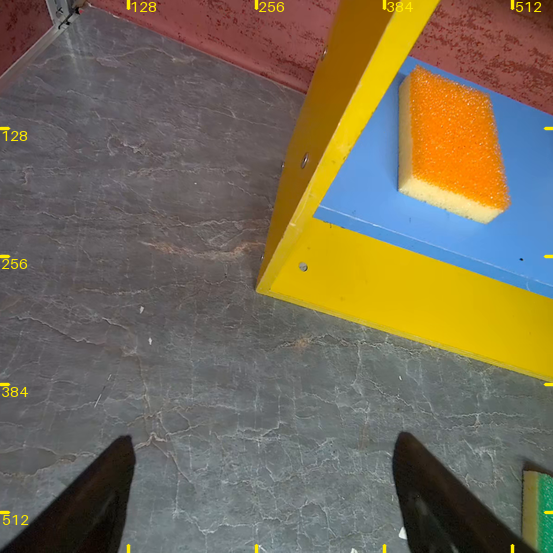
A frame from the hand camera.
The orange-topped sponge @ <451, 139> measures 7.4 centimetres across.
